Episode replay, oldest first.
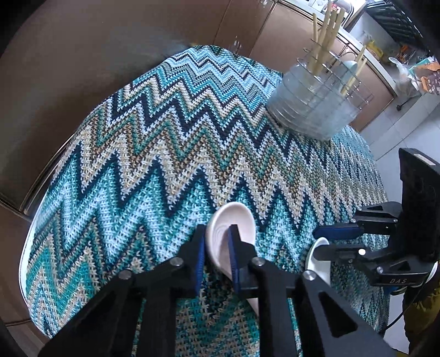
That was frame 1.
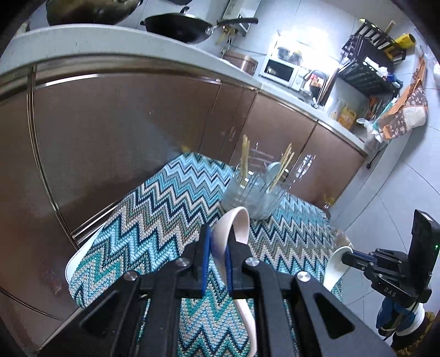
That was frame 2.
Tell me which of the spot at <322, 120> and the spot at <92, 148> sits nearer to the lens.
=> That would be the spot at <92, 148>.
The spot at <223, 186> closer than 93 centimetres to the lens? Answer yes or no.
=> yes
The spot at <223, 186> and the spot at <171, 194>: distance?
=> That's roughly 16.3 centimetres.
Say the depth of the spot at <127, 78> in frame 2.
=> Close to 21.7 centimetres.
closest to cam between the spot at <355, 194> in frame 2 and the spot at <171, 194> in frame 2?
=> the spot at <171, 194> in frame 2
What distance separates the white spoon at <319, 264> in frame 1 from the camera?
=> Roughly 13.4 centimetres.
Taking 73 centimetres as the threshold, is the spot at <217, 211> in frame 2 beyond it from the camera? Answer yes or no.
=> no
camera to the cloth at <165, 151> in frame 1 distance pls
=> The camera is 14.7 centimetres from the cloth at <165, 151> in frame 1.
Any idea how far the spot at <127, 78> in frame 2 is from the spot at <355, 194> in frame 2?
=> I'd say 126.6 centimetres.
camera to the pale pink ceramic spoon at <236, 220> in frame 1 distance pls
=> Estimated at 12.3 centimetres.
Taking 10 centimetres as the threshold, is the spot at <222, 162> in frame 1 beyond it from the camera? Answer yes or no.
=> yes
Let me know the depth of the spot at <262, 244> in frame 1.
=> Approximately 13.6 centimetres.
